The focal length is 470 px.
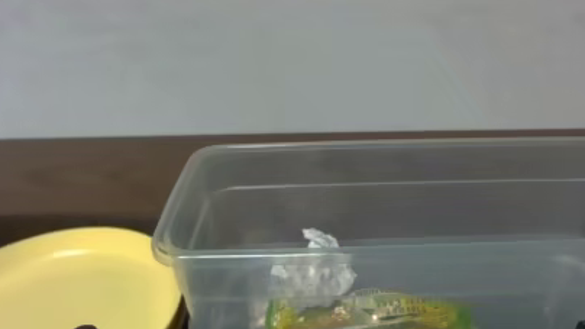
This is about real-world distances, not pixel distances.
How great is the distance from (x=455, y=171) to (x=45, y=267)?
1.091 ft

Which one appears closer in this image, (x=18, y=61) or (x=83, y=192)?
(x=83, y=192)

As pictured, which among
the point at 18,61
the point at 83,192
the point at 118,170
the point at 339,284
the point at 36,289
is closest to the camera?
the point at 339,284

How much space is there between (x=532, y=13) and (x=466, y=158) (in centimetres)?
30.9

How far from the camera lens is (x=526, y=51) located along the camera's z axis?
565 mm

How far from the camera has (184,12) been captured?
570mm

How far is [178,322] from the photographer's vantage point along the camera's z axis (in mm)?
320

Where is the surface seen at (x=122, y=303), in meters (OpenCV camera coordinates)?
(-0.124, 0.103, 0.348)

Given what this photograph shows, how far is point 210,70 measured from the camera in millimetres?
601

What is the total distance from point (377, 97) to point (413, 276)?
1.263 feet

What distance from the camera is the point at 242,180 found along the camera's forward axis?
1.132 ft

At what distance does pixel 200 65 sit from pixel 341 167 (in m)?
0.319

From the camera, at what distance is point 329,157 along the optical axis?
1.121 ft

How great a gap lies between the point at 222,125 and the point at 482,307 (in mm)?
444

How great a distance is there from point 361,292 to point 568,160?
0.197 m

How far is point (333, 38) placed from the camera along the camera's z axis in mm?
573

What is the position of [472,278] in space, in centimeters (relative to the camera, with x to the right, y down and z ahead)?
(10.0, 6.3, 24.9)

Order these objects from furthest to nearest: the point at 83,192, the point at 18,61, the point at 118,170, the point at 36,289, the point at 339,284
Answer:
the point at 18,61, the point at 118,170, the point at 83,192, the point at 36,289, the point at 339,284

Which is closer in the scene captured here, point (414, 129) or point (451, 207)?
point (451, 207)

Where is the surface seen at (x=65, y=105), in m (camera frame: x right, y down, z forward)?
(-0.291, -0.075, 0.634)

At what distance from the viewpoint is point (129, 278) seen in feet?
1.220

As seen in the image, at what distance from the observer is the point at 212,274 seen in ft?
0.843

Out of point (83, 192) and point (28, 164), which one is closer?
point (83, 192)
